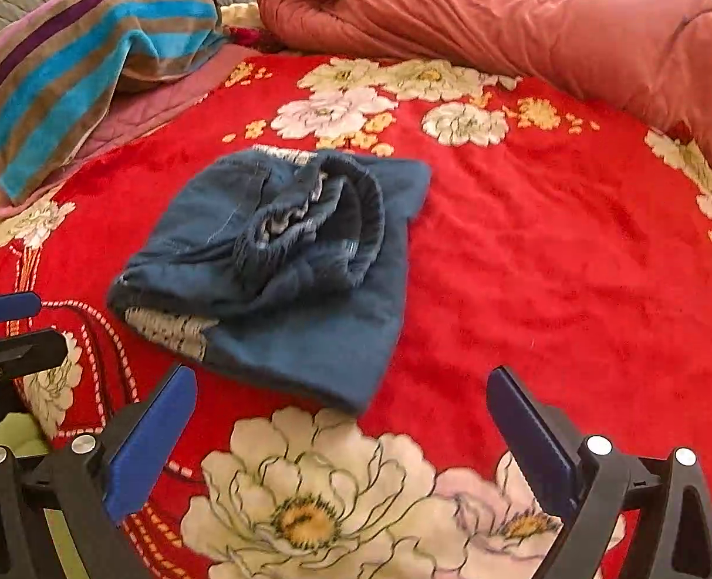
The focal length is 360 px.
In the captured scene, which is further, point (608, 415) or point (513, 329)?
point (513, 329)

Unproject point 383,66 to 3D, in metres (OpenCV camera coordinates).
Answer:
(0.051, -0.387, 0.540)

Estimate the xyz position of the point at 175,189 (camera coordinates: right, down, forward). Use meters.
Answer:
(-0.199, -0.109, 0.352)

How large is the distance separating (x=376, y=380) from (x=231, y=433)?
0.08 metres

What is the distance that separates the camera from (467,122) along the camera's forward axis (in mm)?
383

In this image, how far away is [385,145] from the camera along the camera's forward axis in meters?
0.36

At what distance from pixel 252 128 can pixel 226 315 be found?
0.33m

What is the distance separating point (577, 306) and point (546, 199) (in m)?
0.12

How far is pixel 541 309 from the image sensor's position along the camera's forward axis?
21.4cm

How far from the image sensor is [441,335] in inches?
8.20

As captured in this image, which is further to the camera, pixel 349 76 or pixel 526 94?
pixel 349 76

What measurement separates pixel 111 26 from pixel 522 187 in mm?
689

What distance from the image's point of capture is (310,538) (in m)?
0.14

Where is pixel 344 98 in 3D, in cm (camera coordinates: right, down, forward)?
(-1.5, -26.7, 45.4)

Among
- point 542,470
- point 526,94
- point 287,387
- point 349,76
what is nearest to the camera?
point 542,470

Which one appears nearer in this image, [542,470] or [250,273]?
[542,470]

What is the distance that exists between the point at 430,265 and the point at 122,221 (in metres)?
0.32

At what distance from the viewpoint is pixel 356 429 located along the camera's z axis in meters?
0.17

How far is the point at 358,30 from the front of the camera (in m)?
0.59

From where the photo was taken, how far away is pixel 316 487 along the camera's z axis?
0.498 feet

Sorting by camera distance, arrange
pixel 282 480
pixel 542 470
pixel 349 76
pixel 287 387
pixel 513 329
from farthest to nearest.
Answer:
1. pixel 349 76
2. pixel 513 329
3. pixel 287 387
4. pixel 282 480
5. pixel 542 470

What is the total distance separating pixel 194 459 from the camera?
0.16 meters

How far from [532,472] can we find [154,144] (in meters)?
0.54
